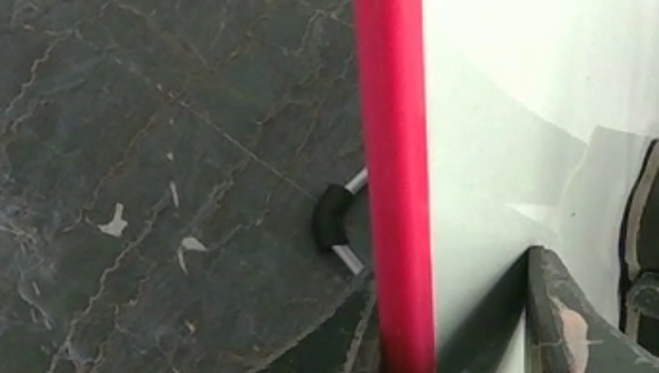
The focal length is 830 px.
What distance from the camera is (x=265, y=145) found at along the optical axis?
304 mm

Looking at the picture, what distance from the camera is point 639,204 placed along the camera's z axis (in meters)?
0.22

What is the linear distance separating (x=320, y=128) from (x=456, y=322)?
0.694 feet

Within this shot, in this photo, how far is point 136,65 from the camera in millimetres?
285

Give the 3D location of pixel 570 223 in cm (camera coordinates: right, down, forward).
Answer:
(5.0, 0.8, 16.6)

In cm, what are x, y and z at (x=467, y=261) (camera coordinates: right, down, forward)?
(2.0, 1.1, 11.6)

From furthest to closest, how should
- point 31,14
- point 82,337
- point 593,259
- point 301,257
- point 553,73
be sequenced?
point 301,257 > point 31,14 > point 82,337 > point 593,259 > point 553,73

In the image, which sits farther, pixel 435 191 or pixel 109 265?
pixel 109 265

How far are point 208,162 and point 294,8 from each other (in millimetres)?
86

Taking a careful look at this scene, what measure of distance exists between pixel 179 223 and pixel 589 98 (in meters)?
0.15

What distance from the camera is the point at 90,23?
0.919 ft

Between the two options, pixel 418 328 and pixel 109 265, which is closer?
pixel 418 328

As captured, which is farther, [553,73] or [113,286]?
[113,286]

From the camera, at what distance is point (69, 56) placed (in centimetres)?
27.2

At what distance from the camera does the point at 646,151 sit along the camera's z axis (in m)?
0.23

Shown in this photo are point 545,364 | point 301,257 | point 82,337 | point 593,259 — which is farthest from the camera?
point 301,257

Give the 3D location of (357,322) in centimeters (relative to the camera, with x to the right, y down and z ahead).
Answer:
(0.4, 1.8, 10.8)

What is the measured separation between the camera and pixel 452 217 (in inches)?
4.21

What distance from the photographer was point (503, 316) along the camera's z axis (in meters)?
0.14

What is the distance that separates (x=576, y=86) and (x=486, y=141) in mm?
45

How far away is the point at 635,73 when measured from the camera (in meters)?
0.19

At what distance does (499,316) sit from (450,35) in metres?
0.06

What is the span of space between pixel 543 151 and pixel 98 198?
161 millimetres
